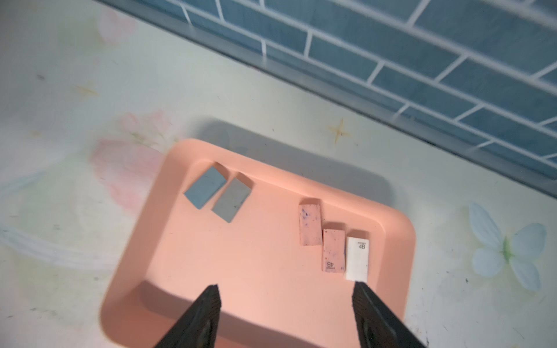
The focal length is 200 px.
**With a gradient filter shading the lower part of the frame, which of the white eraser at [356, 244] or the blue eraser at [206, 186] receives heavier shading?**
the white eraser

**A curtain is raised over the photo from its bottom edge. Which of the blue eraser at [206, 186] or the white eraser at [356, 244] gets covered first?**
the white eraser

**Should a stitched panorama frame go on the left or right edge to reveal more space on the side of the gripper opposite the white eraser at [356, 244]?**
left

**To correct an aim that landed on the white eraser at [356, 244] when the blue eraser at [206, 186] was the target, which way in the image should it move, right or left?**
left

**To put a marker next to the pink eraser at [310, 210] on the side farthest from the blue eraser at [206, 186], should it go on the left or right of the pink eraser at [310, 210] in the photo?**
right

